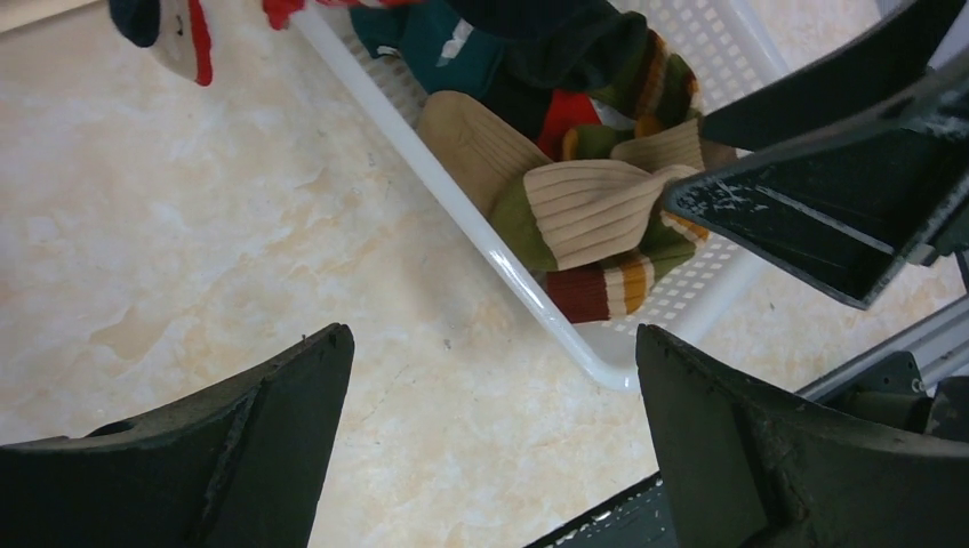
TCP approach offset of the basket seen at [711, 29] = 29 centimeters
the basket seen at [711, 29] lateral side vs the fingertips = Right
the tan ribbed sock seen at [486, 154] fingertip range = 23 centimeters
